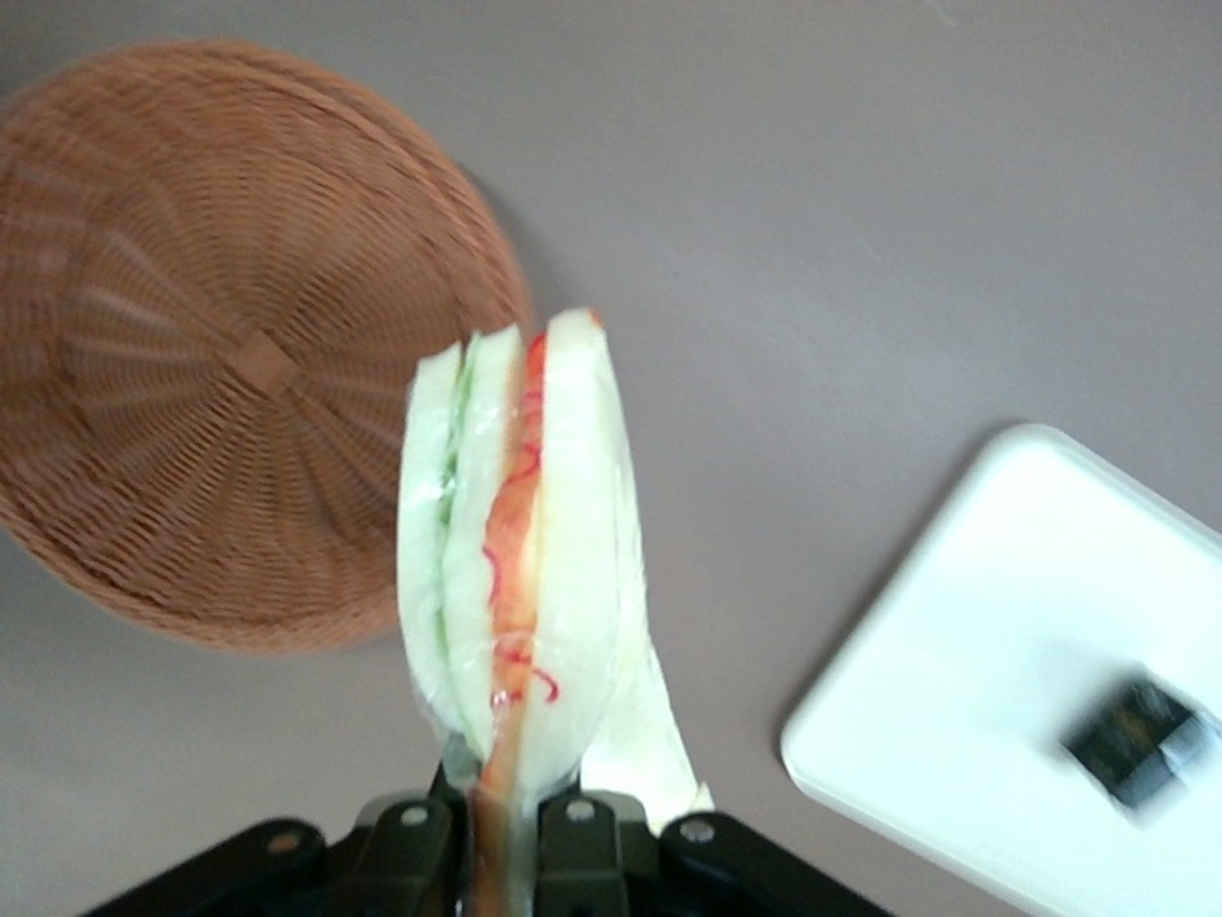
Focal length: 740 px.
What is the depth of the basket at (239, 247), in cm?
35.5
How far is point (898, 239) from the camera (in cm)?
40.2
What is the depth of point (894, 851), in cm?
49.3
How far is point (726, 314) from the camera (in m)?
0.409
